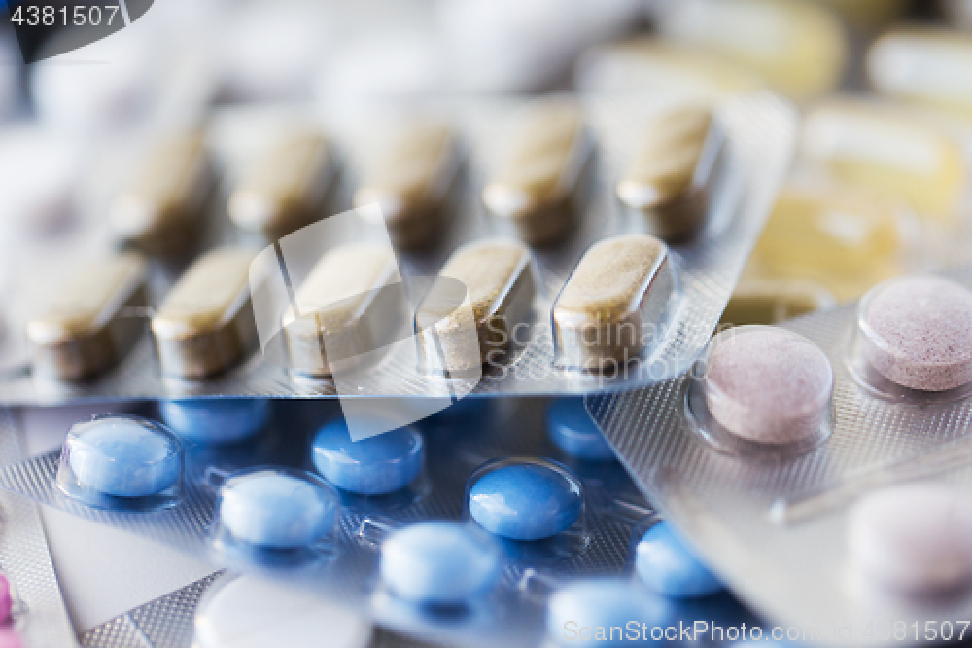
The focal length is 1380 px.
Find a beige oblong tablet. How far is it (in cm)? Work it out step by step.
Pixel: (541, 174)
Edge pixels: (521, 238), (562, 104)
Apparent size = sqrt((562 - 521)**2 + (238 - 104)**2) = 140 px
Physical size ~ 1.2 cm
Depth = focal length * physical size / apparent size = 1380 * 1.2 / 140 = 11.8 cm
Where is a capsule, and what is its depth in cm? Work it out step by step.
Pixel: (887, 154)
Edge pixels: (805, 119), (961, 187)
Apparent size = sqrt((961 - 805)**2 + (187 - 119)**2) = 170 px
Physical size ~ 1.7 cm
Depth = focal length * physical size / apparent size = 1380 * 1.7 / 170 = 13.8 cm
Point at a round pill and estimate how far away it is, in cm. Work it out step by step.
Pixel: (275, 617)
Edge pixels: (197, 612), (370, 627)
Apparent size = sqrt((370 - 197)**2 + (627 - 612)**2) = 174 px
Physical size ~ 1.2 cm
Depth = focal length * physical size / apparent size = 1380 * 1.2 / 174 = 9.5 cm
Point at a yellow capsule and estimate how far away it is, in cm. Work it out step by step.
Pixel: (661, 69)
Edge pixels: (578, 63), (764, 80)
Apparent size = sqrt((764 - 578)**2 + (80 - 63)**2) = 187 px
Physical size ~ 2.1 cm
Depth = focal length * physical size / apparent size = 1380 * 2.1 / 187 = 15.5 cm
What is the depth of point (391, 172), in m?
0.124
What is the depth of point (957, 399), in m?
0.101
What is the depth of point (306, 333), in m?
0.105
